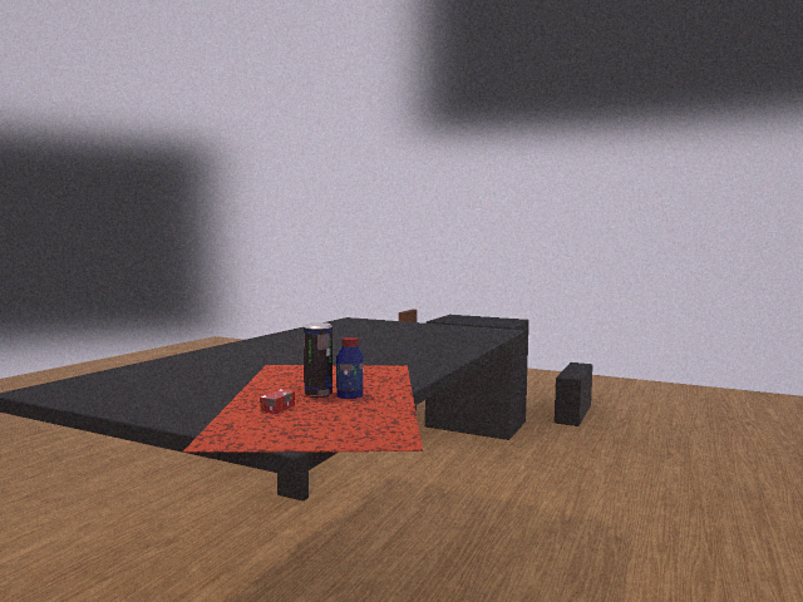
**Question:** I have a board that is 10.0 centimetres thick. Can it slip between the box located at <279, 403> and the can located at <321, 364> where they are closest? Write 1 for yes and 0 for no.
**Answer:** 0

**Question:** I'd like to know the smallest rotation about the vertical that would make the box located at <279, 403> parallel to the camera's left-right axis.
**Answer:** 66°

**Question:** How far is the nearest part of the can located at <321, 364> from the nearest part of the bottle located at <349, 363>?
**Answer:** 0.8 centimetres

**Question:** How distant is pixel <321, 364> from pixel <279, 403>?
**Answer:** 11.8 centimetres

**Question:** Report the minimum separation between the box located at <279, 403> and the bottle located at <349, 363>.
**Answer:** 8.8 centimetres

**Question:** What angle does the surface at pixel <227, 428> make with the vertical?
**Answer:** 90°

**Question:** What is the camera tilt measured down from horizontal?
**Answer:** 6°

